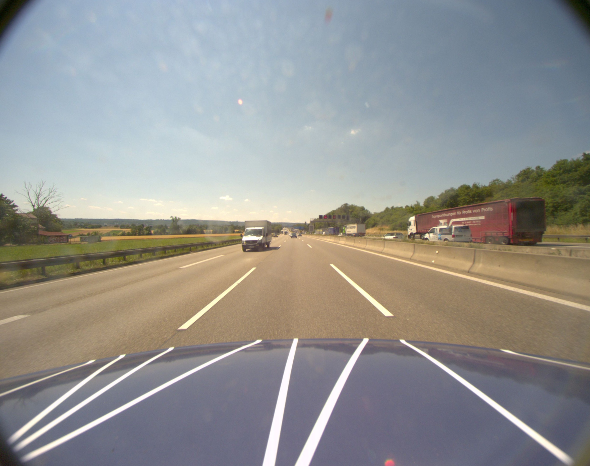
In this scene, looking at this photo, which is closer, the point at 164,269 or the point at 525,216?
the point at 164,269

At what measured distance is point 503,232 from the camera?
18.3m

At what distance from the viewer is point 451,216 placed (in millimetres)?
24466

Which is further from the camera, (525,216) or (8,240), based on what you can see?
(8,240)

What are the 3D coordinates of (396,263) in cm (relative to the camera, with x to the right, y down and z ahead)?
(497, 137, 1026)

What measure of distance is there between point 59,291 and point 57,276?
113 inches

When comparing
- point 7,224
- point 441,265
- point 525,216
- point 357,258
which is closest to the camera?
point 441,265

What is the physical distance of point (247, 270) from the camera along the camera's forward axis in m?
9.61

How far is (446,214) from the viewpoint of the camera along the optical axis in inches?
997

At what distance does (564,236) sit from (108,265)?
124ft

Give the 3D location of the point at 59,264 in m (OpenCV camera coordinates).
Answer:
(-10.05, 1.25, 8.79)

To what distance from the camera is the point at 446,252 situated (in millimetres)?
8204

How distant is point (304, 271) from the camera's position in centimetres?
889

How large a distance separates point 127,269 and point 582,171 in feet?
172

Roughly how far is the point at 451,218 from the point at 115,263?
31.6 metres

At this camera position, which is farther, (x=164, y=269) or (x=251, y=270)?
(x=164, y=269)

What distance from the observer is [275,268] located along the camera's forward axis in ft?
32.4

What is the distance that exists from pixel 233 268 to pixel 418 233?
99.4ft

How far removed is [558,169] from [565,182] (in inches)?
92.3

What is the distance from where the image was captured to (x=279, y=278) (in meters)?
7.71

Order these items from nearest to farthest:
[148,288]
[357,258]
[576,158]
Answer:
[148,288] → [357,258] → [576,158]

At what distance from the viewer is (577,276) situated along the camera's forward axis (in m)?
4.35

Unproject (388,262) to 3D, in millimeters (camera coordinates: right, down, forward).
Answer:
(4711, 1397, 10545)
